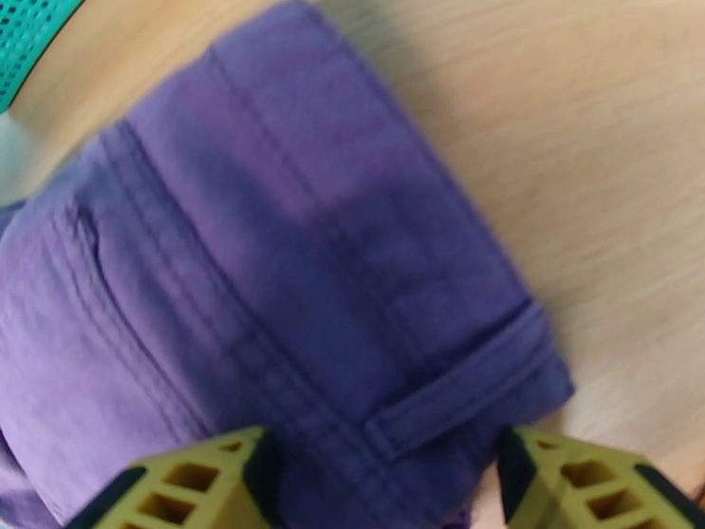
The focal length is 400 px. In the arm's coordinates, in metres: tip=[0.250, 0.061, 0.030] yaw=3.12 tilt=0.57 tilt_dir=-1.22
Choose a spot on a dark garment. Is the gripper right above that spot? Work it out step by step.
Dark garment: pixel (259, 251)
Where the gripper would land: (398, 449)
Gap right in the image ≈ -0.030 m
Gap up in the image ≈ 0.049 m
Image right, in the arm's axes = (cos(yaw), sin(yaw)) = (cos(3.12), sin(3.12)) = (-1.000, 0.022)
Image up, in the arm's axes = (-sin(yaw), cos(yaw)) = (-0.022, -1.000)
Move = gap right × image right + gap up × image up = -0.030 × (-1.000, 0.022) + 0.049 × (-0.022, -1.000) = (0.029, -0.050) m
Target = tip + move = (0.250, 0.061) + (0.029, -0.050) = (0.279, 0.011) m
Length of the move = √(0.029² + (-0.050)²) = 0.058 m
Lined up (within 0.02 m)? 0.058 ≥ 0.02, so no
